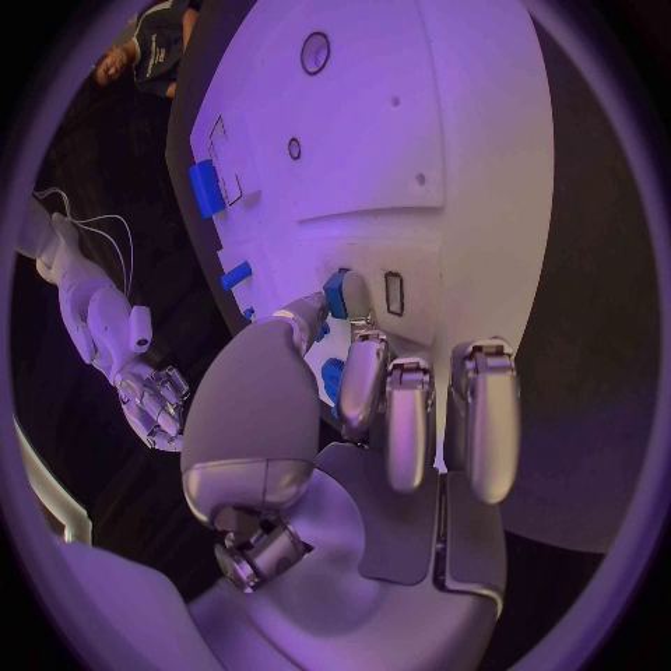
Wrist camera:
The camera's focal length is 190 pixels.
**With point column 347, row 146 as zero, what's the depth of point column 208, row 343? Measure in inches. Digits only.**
31.5

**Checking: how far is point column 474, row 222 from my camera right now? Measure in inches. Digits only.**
2.8

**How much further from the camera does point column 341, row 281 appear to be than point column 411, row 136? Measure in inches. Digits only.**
2.1

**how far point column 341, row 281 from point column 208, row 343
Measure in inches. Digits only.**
41.0

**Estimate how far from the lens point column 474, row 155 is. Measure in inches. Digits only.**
2.2

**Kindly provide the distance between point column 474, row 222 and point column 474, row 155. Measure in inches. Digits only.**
1.0

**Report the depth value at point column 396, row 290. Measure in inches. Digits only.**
4.4

